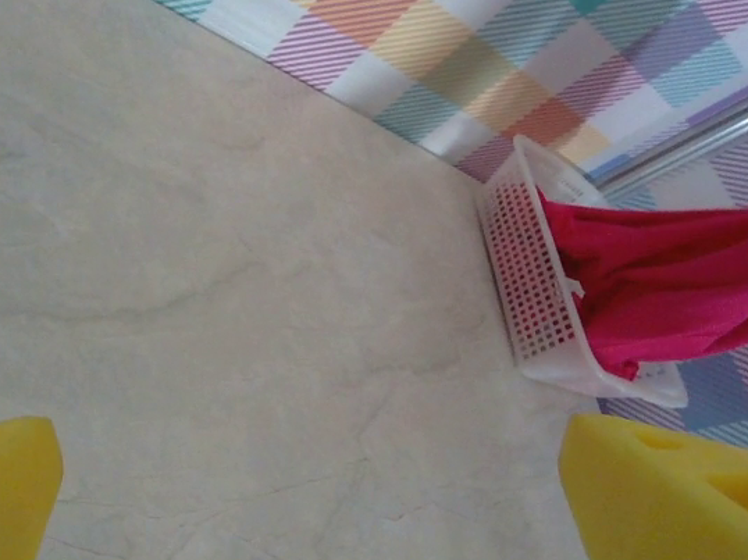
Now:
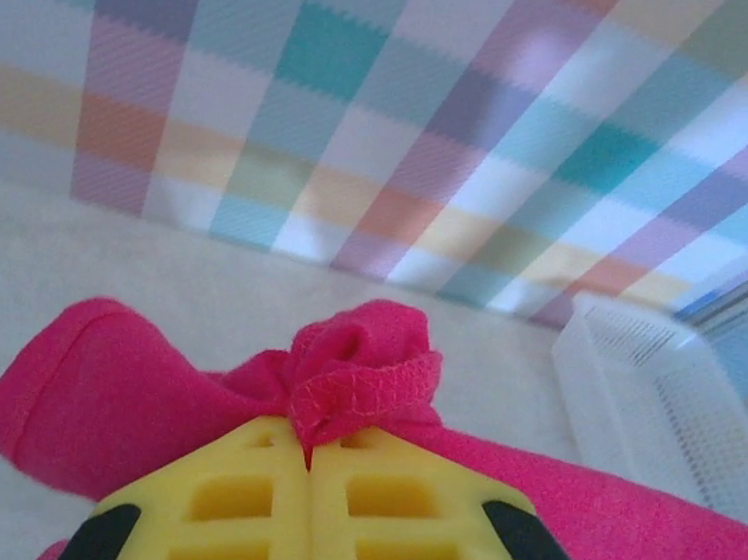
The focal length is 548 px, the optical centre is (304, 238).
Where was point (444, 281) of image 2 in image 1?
[387, 102]
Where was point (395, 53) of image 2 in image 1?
out of view
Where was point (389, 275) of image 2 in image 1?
[329, 88]
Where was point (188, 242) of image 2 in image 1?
out of view
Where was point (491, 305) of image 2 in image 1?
[424, 143]
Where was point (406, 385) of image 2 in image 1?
moved
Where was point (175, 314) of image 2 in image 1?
[75, 64]
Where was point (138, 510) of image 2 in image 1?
on the gripper
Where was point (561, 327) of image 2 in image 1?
[486, 176]
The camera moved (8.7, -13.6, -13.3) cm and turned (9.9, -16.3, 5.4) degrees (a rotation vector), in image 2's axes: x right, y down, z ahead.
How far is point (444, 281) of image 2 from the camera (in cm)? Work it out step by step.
In image 1: (387, 102)
Lens distortion: small
With the camera's turn undone = (387, 102) rotated by (-9.9, 16.3, -5.4) degrees = (543, 177)
Parallax in y = 177 - 281 = -104 px
Pixels from centre = 177 - 238 = -61 px
Depth = (focal length × move down - pixels from centre × move ahead) / parallax = (548 × (-13.6) - (-61) × (-13.3)) / (-104) = (-7452.8 - 811.3) / (-104) = -8264.1 / (-104) = 79.5 cm
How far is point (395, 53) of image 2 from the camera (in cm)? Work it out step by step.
In image 1: out of view, so can't triangulate
Depth by eye ≈ 52.8 cm
